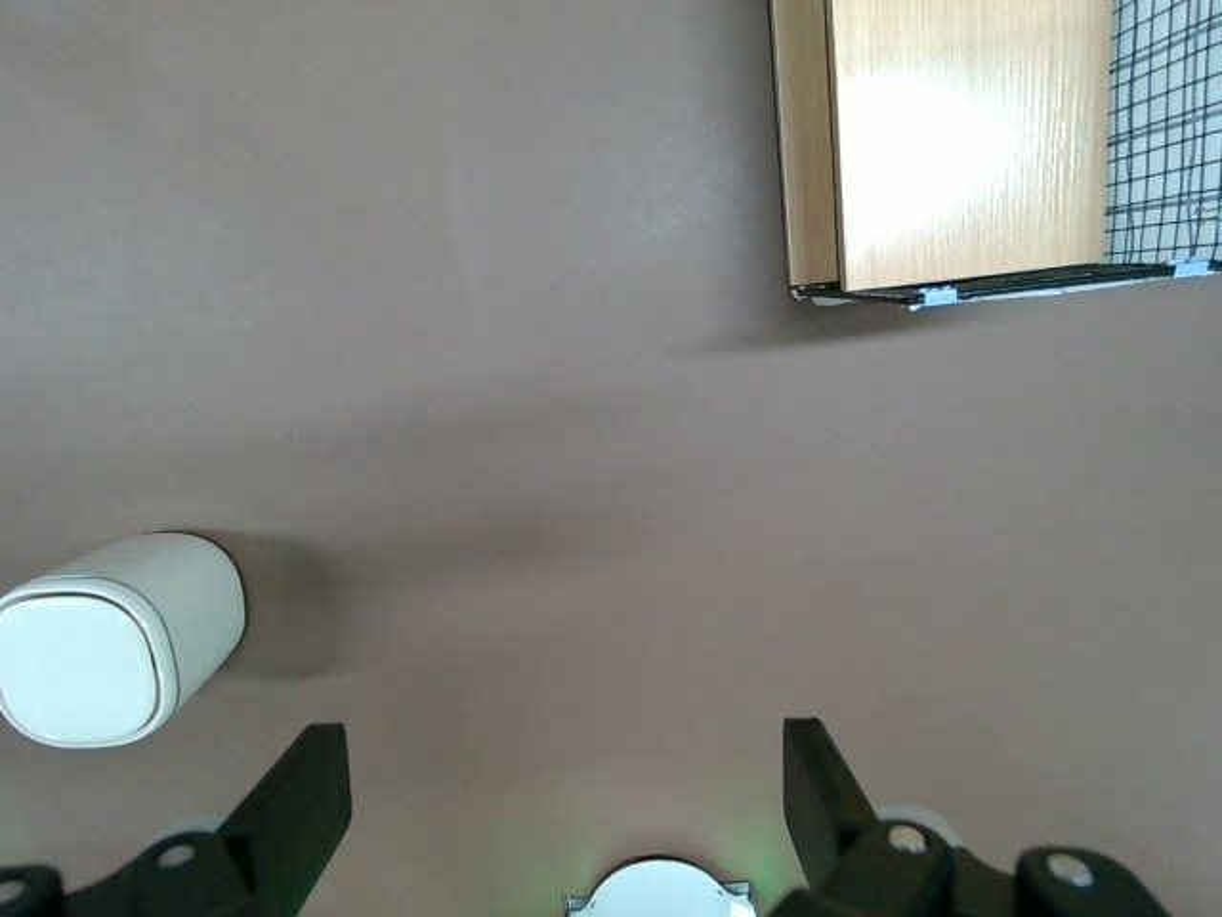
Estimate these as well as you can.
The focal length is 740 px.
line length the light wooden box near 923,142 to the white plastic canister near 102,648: 64.2 centimeters
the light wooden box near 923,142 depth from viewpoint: 42.6 centimeters
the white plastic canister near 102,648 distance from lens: 52.2 centimeters
